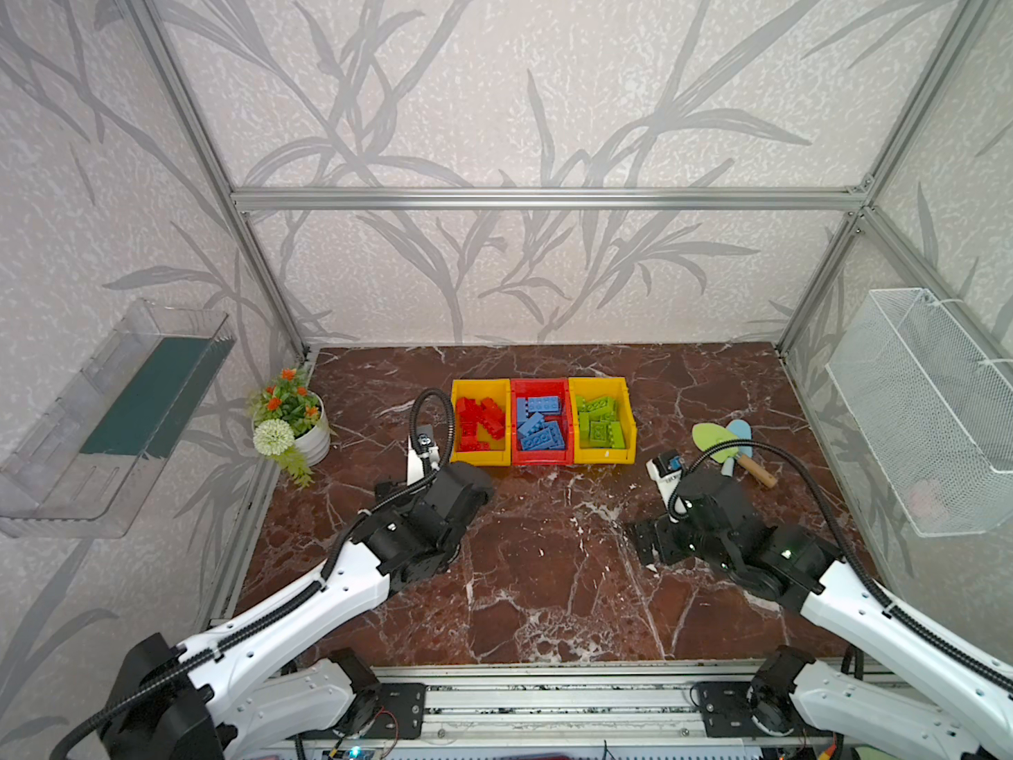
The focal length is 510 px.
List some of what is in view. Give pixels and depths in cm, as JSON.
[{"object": "green lego long", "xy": [594, 431], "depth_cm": 104.4}, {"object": "blue lego tilted", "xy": [538, 433], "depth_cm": 103.6}, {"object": "red middle bin", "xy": [523, 389], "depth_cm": 111.2}, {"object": "blue lego near bins", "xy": [535, 404], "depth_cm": 107.8}, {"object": "white wire basket", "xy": [953, 466], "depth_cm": 77.2}]
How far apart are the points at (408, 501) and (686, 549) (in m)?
0.366
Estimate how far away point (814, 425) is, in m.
1.145
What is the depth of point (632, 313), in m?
1.204
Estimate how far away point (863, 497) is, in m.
1.011
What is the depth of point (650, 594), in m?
0.865
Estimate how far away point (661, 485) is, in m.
0.703
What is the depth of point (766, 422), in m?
1.093
